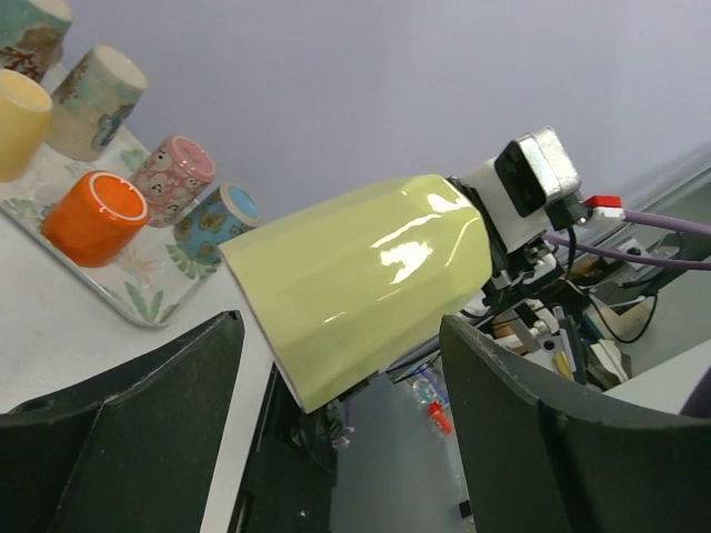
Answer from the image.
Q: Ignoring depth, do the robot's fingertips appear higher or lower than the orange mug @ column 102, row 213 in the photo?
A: lower
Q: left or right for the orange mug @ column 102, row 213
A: left
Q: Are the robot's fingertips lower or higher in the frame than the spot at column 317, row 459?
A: higher
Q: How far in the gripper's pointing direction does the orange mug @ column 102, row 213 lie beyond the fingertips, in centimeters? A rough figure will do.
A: 26cm
